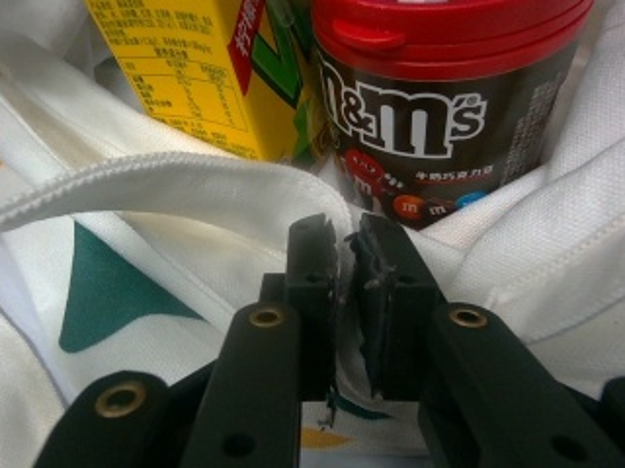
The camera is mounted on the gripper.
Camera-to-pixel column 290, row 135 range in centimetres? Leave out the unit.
13.1
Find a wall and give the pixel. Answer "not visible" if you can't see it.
not visible
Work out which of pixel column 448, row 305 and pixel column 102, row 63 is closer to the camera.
pixel column 448, row 305
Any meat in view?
No.
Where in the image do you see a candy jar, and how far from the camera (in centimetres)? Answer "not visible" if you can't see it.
column 444, row 96, 9.4 centimeters
